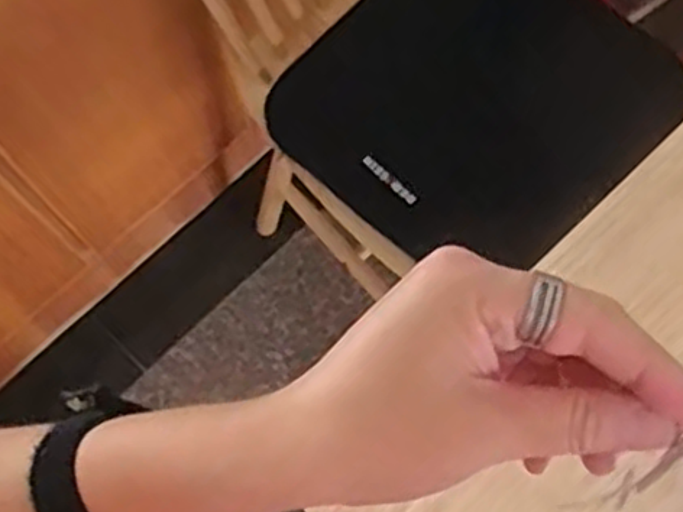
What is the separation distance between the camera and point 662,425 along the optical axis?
248 millimetres

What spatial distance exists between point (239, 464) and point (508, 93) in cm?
90.3

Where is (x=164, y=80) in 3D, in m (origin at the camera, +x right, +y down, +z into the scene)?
(-0.217, -0.211, 1.193)

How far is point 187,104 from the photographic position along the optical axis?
4.117ft

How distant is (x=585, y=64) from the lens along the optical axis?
1.08 m

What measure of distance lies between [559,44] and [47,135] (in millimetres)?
609

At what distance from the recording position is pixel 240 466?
27.0 centimetres

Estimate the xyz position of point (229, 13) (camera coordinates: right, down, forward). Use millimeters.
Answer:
(-121, -262, 1070)

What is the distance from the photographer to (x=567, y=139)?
1.10 metres

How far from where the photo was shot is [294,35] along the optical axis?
1.12m

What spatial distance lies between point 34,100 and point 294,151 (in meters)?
0.29

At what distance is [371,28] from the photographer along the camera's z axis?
3.630ft

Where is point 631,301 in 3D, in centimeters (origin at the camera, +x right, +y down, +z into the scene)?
(20.9, 3.3, 64.2)

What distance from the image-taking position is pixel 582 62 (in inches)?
42.65

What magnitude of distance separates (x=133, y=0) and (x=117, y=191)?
0.991 ft

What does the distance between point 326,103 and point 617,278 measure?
551 mm

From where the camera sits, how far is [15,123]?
109.0 centimetres

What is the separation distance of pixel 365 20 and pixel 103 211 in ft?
1.51
